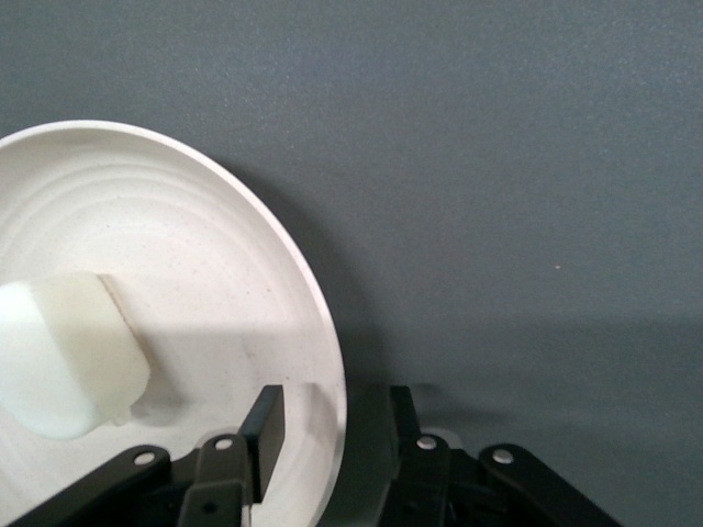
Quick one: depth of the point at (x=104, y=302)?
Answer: 16.5 centimeters.
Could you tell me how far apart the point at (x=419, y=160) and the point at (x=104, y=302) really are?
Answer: 13.3 centimeters.
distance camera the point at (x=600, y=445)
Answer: 15.6 centimeters.
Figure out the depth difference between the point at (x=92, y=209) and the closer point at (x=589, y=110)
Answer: 3.4 centimeters.
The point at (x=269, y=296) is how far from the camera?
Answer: 16.5 centimeters.
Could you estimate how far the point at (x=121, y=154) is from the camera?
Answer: 16.4 centimeters.
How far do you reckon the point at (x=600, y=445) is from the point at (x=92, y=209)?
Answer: 22.1 centimeters.
